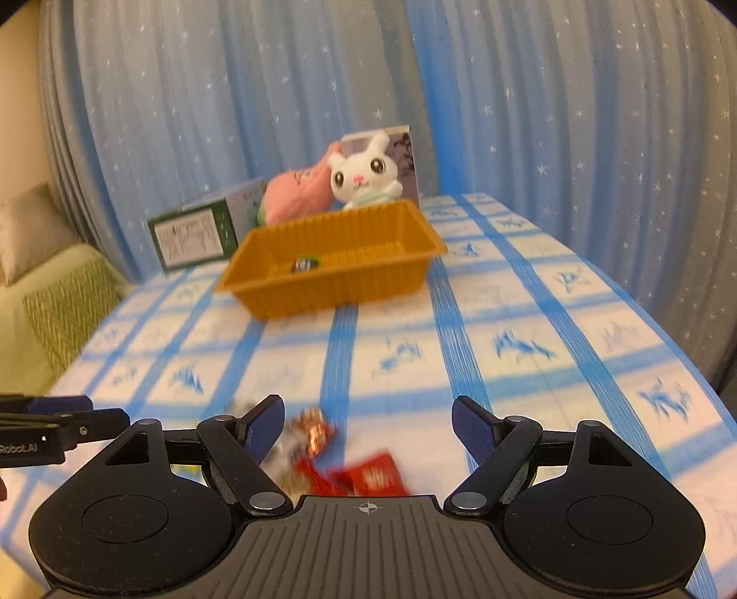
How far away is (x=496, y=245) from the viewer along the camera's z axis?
50.6cm

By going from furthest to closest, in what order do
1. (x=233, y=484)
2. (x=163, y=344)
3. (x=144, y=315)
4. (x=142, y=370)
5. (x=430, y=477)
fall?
(x=144, y=315)
(x=163, y=344)
(x=142, y=370)
(x=430, y=477)
(x=233, y=484)

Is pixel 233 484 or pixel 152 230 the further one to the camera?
pixel 152 230

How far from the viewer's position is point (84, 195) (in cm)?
105.9

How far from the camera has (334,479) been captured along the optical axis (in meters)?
0.205

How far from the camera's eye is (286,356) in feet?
1.182

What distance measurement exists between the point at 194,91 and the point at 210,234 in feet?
1.900

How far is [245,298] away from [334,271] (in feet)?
0.376

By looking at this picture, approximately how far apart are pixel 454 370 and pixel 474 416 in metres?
0.203

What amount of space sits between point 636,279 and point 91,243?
2.142m

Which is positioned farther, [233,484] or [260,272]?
[260,272]

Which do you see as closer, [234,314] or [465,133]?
[234,314]

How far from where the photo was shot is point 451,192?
33.11 inches

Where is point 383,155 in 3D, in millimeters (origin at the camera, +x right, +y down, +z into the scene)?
(27, -287, 558)

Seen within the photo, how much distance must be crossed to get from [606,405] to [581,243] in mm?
685

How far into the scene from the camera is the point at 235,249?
0.637m

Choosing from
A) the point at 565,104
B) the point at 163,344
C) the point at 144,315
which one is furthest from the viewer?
the point at 565,104

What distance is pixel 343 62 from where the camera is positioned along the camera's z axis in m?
0.662

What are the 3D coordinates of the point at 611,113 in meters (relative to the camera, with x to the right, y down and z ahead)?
(0.598, -0.505, 0.571)

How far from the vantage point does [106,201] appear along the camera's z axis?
110.2 centimetres

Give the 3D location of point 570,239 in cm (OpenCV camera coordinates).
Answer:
(52.4, -20.5, 76.2)

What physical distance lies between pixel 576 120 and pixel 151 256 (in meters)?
1.559

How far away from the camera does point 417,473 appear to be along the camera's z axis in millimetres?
220
